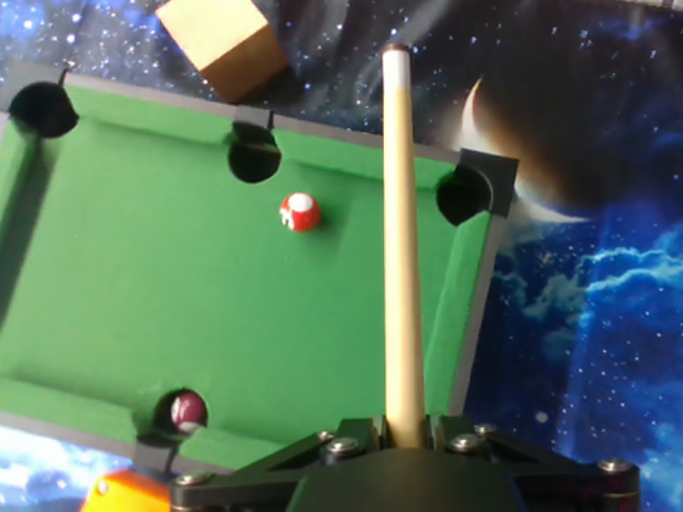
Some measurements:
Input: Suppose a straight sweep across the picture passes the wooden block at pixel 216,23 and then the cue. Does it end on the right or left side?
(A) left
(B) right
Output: B
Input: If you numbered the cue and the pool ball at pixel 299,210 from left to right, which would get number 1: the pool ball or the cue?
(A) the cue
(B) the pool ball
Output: B
